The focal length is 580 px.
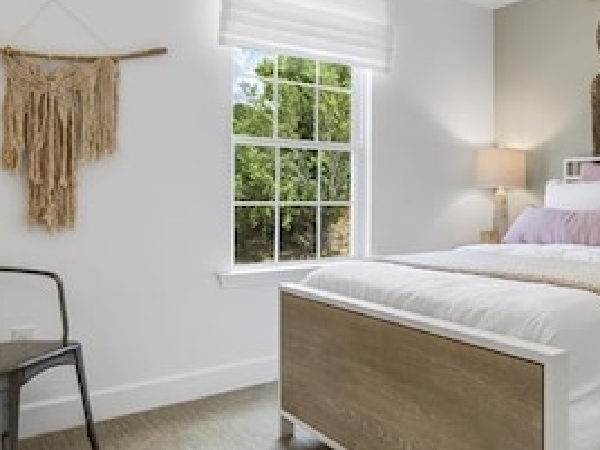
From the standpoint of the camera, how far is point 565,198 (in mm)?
3176

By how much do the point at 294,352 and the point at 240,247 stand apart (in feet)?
3.77

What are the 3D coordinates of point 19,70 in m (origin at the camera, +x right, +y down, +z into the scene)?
(-1.18, -0.69, 2.93)

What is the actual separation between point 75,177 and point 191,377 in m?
1.16

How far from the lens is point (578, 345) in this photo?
145 cm

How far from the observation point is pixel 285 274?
359cm

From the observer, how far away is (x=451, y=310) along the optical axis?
1.77 metres

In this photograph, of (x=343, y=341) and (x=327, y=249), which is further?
(x=327, y=249)

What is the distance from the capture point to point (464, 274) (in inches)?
84.7

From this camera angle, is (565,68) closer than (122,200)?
No

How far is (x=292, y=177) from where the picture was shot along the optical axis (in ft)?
12.2

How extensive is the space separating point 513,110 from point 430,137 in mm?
759

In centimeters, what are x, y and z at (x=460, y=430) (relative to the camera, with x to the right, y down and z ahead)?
(47, 59, 162)

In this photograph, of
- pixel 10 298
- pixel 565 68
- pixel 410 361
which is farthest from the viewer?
pixel 565 68

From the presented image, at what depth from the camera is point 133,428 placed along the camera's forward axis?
2975 mm

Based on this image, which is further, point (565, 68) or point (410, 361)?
point (565, 68)

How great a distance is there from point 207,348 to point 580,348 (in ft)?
7.55

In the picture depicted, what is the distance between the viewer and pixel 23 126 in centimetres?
294

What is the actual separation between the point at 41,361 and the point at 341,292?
113 centimetres

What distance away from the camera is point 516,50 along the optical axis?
13.9ft

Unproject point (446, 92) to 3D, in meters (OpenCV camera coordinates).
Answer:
(1.10, -0.99, 4.19)

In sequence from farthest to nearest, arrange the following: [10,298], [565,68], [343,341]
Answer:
[565,68] > [10,298] > [343,341]

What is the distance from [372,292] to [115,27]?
192cm
